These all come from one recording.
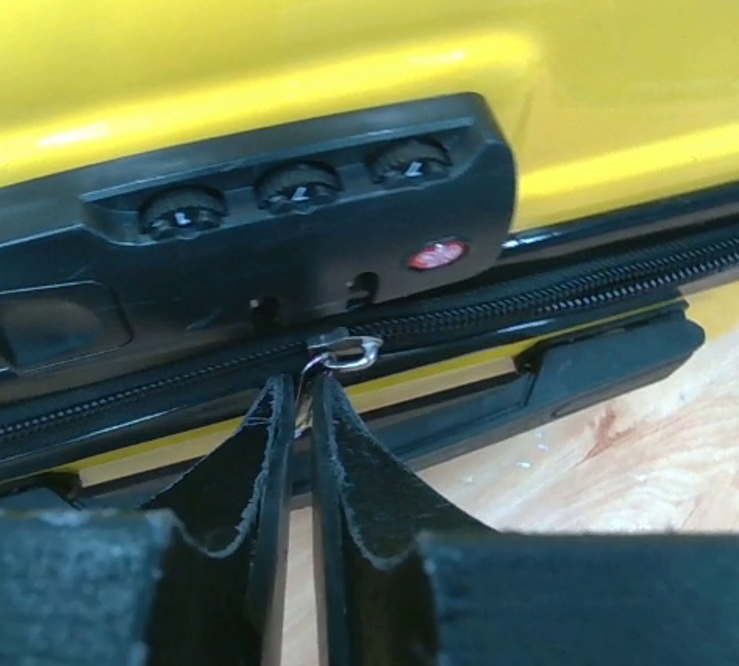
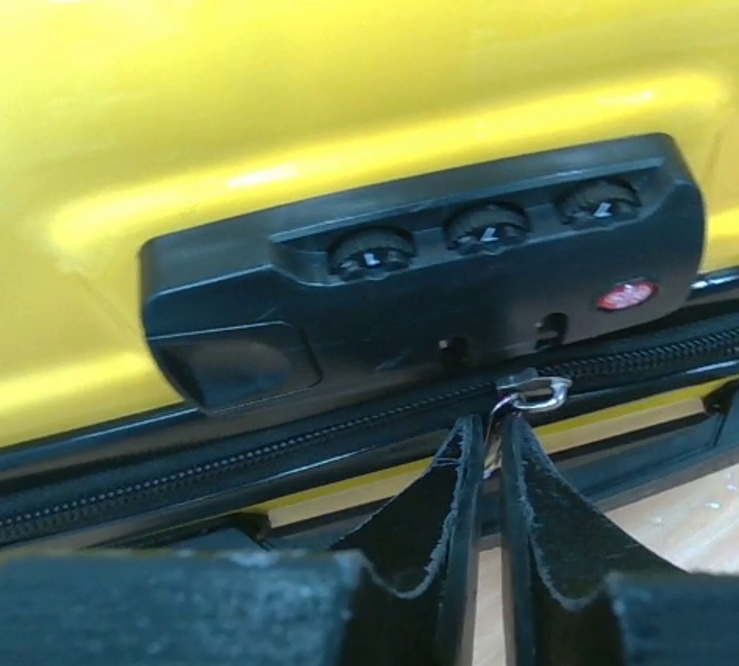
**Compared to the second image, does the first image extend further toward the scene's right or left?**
right

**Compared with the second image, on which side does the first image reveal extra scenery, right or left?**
right

